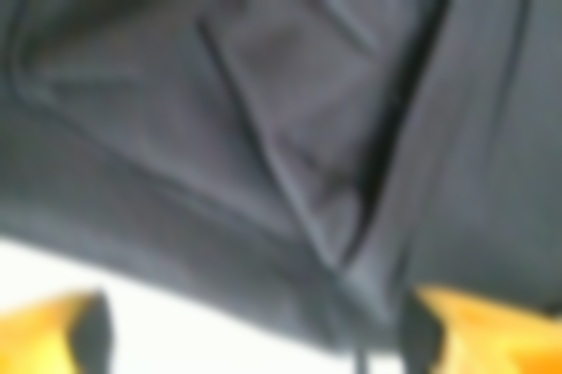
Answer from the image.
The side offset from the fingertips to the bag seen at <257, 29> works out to 0.001 m to the right.
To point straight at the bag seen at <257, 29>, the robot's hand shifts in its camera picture up.
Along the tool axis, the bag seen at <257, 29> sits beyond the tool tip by 0.080 m.
